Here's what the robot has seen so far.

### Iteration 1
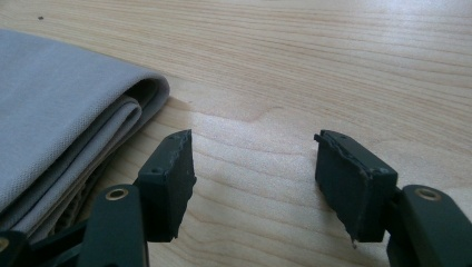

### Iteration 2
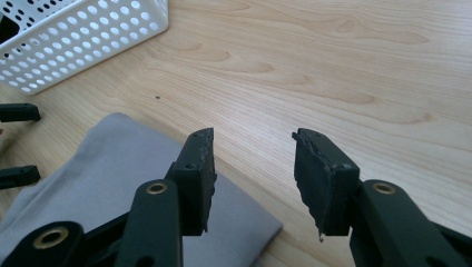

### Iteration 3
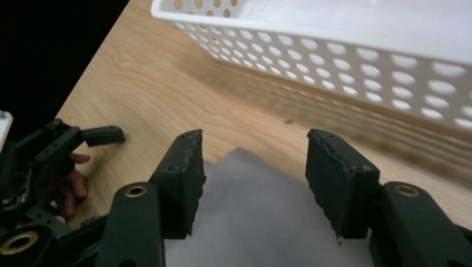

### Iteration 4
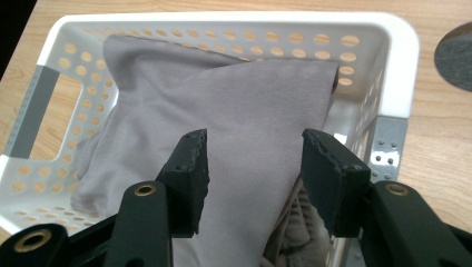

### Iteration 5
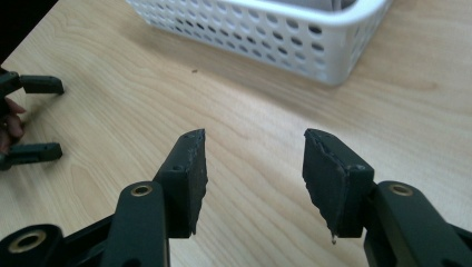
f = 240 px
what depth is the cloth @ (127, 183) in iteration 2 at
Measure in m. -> 0.196m.
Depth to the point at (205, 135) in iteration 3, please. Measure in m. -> 0.219m.
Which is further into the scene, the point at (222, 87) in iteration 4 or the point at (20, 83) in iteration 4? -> The point at (20, 83) in iteration 4.
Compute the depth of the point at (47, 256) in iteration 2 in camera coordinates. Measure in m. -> 0.050m.
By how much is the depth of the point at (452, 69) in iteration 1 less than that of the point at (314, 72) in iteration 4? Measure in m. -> 0.043m.
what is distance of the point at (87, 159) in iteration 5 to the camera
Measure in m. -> 0.249m.
